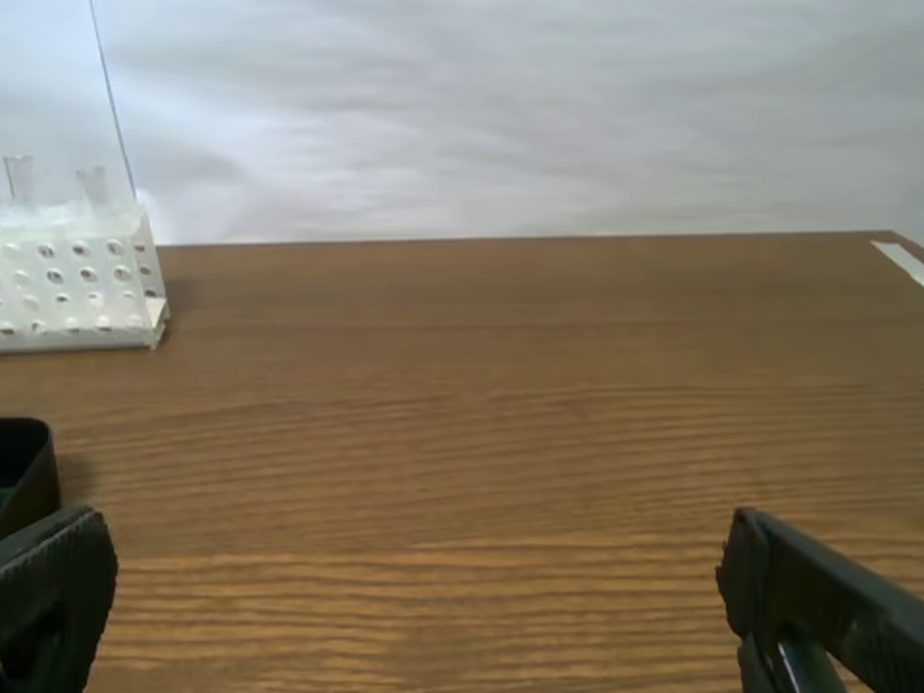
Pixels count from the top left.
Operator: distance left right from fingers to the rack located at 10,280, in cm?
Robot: left: 29.5
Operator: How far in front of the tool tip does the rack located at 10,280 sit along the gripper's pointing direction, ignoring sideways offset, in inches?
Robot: 11.6
